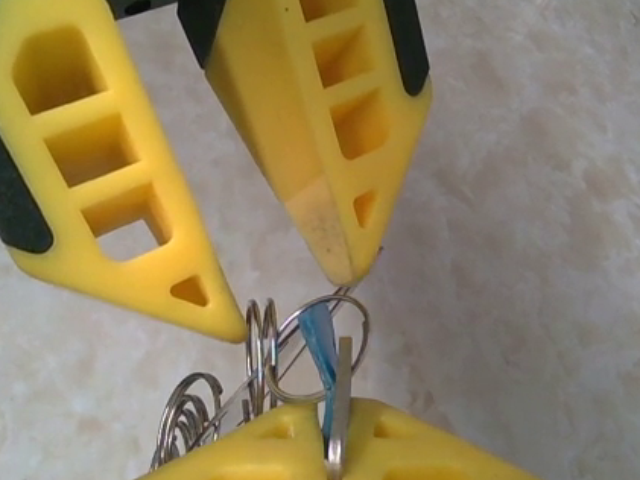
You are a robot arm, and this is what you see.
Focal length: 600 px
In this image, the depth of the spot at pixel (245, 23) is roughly 4in.
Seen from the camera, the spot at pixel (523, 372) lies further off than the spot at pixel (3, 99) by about 14in.
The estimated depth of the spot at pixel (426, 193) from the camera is 19in.
